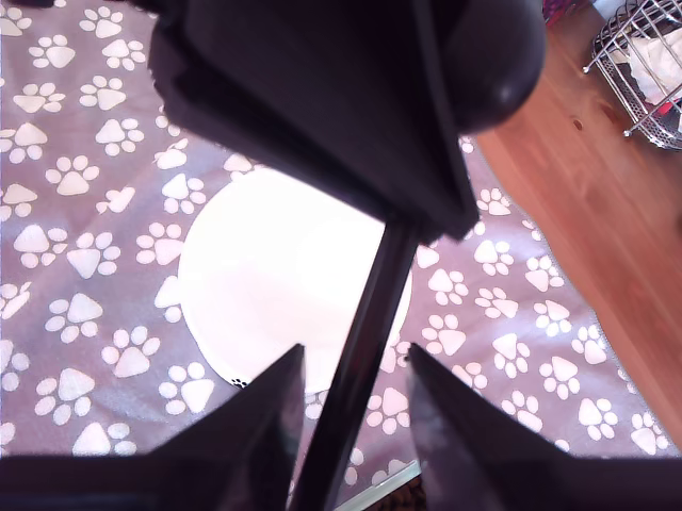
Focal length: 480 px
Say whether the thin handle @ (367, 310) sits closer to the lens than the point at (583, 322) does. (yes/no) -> yes
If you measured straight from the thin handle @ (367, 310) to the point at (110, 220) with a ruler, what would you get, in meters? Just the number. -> 0.264
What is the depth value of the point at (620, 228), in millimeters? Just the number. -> 446
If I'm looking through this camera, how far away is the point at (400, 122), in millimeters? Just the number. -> 109
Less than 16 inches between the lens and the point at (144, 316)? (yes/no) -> yes
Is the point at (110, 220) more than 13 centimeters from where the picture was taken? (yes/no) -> yes
